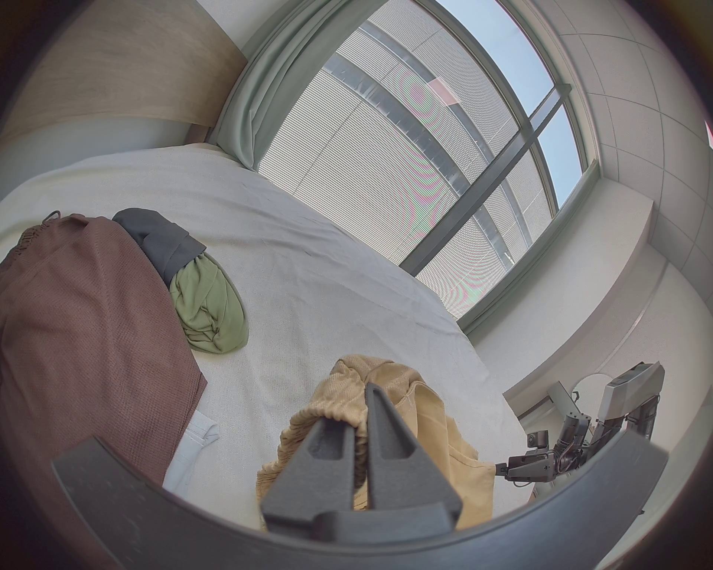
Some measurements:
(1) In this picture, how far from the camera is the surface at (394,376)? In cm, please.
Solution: 10.4 cm
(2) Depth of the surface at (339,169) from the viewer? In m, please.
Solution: 1.017 m
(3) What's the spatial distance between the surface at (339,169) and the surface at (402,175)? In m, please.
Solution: 0.411 m
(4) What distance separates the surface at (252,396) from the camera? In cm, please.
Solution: 19.0 cm
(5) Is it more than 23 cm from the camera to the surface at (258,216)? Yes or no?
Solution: Yes
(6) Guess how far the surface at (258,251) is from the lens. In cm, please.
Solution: 39.7 cm
